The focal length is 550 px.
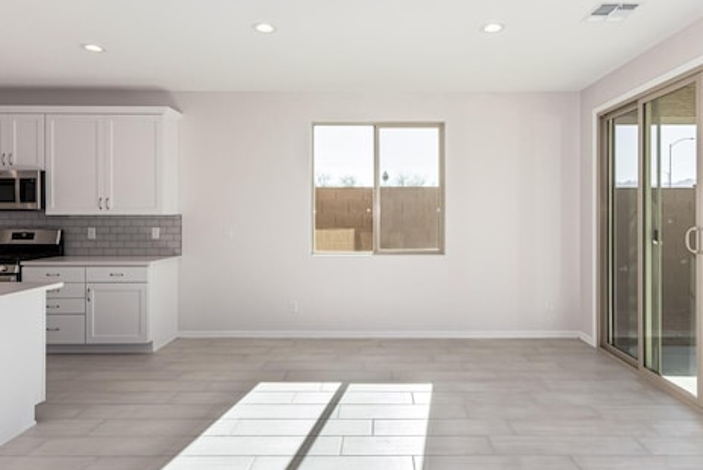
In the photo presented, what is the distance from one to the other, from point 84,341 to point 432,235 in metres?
3.45

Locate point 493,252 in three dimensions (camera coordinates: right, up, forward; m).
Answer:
(1.46, -0.18, 5.56)

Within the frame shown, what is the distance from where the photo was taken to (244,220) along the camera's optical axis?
5651mm

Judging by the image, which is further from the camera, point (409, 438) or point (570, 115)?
point (570, 115)

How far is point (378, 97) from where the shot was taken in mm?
5575

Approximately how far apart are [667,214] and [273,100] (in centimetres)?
375

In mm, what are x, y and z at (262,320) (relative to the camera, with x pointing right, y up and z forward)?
(-899, -873, 5680)

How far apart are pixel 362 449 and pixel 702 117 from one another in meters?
2.91

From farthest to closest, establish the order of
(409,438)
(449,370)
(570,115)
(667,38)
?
1. (570,115)
2. (449,370)
3. (667,38)
4. (409,438)

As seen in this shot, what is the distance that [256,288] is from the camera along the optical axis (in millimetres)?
5666

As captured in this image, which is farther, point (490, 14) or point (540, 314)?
point (540, 314)

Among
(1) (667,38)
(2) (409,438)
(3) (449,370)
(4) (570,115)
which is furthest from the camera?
(4) (570,115)

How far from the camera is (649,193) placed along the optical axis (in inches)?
163

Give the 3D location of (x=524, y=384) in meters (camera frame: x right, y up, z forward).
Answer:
(1.30, -1.12, 4.08)

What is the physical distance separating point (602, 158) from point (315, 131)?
9.28ft

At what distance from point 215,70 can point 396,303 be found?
283 centimetres

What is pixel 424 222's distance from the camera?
18.6 ft

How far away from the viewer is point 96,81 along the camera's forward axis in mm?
5218

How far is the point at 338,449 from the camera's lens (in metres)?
3.03

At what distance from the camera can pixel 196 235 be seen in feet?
18.6

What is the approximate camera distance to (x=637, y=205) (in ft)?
14.2

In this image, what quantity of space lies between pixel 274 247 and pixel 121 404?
7.37 feet
